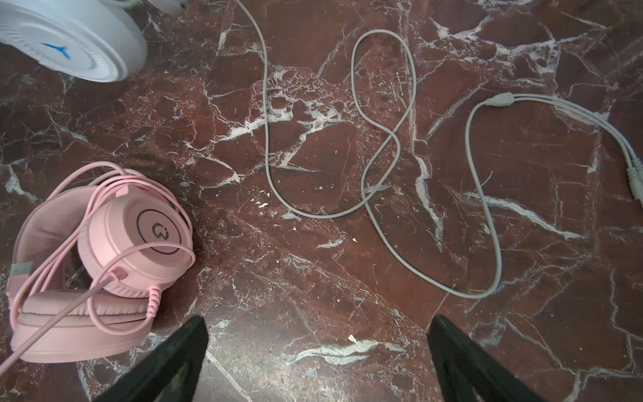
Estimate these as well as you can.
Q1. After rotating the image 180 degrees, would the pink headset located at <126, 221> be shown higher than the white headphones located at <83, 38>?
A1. Yes.

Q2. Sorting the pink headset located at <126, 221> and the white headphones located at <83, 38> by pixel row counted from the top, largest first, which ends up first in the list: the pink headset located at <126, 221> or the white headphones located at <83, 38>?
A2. The pink headset.

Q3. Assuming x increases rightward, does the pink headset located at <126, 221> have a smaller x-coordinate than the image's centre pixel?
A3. Yes.

